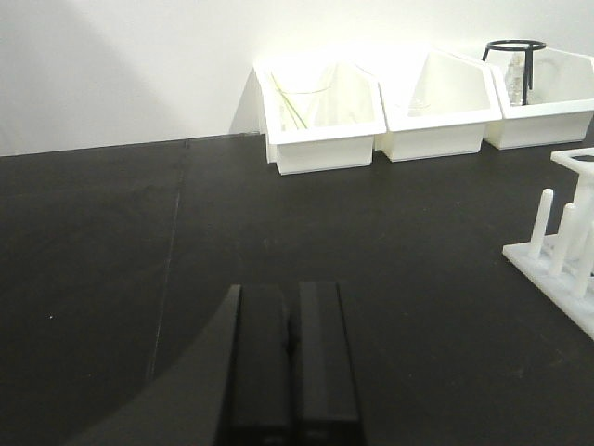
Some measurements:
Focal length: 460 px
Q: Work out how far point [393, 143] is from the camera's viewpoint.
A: Close to 631mm.
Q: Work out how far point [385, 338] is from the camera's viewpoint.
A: Close to 352mm.
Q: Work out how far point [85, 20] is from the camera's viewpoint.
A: Close to 704mm.
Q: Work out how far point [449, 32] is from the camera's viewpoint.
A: Close to 788mm.
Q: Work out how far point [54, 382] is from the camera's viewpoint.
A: Close to 333mm.
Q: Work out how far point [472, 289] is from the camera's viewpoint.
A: Close to 397mm.
